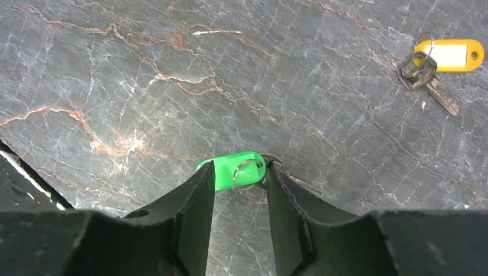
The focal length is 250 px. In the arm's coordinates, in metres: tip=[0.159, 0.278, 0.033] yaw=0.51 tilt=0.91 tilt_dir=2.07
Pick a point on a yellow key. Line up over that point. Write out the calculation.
Yellow key: at (458, 54)
Where the gripper would land: (240, 164)
Gap right in the picture ≈ 0.151 m
Gap up in the picture ≈ 0.076 m
Picture right, in the arm's axes = (cos(yaw), sin(yaw)) = (cos(0.51), sin(0.51)) = (0.873, 0.488)
Picture up, in the arm's axes = (-sin(yaw), cos(yaw)) = (-0.488, 0.873)
Move = gap right · picture right + gap up · picture up = 0.151 · (0.873, 0.488) + 0.076 · (-0.488, 0.873) = (0.095, 0.140) m
Target = tip + move = (0.159, 0.278) + (0.095, 0.140) = (0.254, 0.418) m
Distance to move = √(0.095² + 0.140²) = 0.169 m
Lined up already (within 0.02 m)? 0.169 ≥ 0.02, so no
